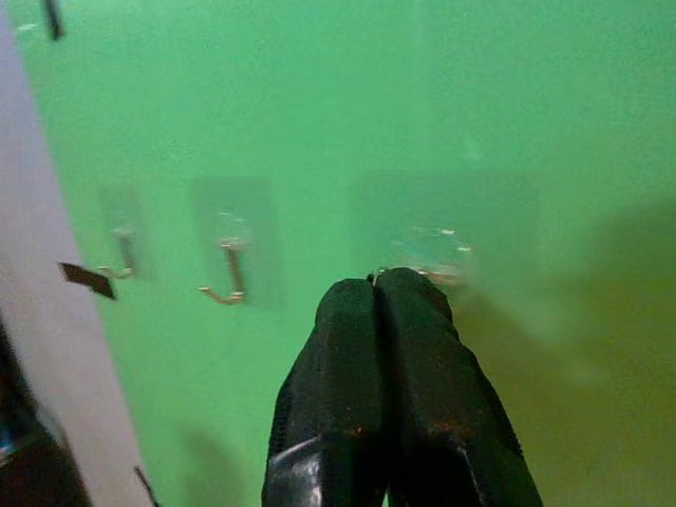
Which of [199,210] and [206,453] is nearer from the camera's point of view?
[199,210]

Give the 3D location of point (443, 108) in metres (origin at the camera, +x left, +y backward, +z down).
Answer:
(-0.028, -0.110, -0.036)

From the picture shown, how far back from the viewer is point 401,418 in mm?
62

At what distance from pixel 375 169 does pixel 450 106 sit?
0.097 feet

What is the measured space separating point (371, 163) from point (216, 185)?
0.083 m

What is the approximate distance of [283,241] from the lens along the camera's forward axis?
0.545 ft

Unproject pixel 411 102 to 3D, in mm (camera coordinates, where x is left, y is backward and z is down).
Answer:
(-21, -115, -40)

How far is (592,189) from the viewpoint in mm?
93

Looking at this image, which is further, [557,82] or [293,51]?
[293,51]

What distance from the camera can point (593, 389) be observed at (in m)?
0.106

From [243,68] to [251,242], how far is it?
0.222 feet

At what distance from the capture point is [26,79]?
28.5 cm

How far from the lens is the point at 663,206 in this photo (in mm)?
86

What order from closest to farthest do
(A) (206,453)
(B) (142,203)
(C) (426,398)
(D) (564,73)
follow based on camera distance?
1. (C) (426,398)
2. (D) (564,73)
3. (B) (142,203)
4. (A) (206,453)

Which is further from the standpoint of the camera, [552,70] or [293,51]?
[293,51]

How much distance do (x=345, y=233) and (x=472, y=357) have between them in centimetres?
7.8

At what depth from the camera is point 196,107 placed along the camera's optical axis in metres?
0.176

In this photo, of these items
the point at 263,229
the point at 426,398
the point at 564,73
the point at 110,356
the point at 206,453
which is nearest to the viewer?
the point at 426,398

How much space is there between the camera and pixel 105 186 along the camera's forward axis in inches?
10.01

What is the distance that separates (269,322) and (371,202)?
0.267ft

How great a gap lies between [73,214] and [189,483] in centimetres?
21.3

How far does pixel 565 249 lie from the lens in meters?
0.101

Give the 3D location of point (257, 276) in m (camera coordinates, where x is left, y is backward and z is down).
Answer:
(0.034, -0.183, 0.012)
